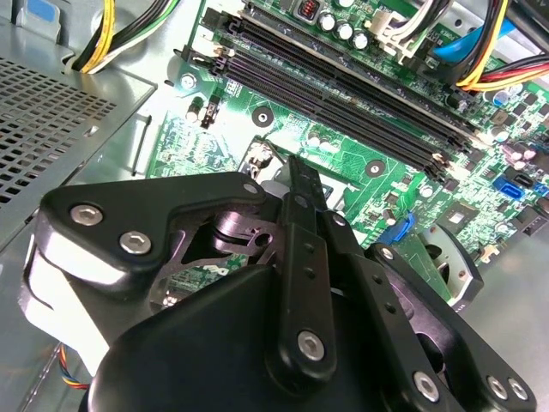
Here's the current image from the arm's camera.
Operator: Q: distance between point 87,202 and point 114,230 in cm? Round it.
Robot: about 1 centimeter
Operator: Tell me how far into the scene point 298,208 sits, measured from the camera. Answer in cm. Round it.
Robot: about 12 centimeters
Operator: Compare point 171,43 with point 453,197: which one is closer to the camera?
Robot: point 171,43
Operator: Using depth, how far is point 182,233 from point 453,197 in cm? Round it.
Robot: about 19 centimeters
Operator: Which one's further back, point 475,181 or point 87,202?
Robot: point 475,181
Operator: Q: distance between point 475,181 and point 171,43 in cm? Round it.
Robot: about 20 centimeters
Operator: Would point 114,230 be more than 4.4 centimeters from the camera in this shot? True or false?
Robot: true
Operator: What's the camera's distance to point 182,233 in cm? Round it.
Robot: about 10 centimeters
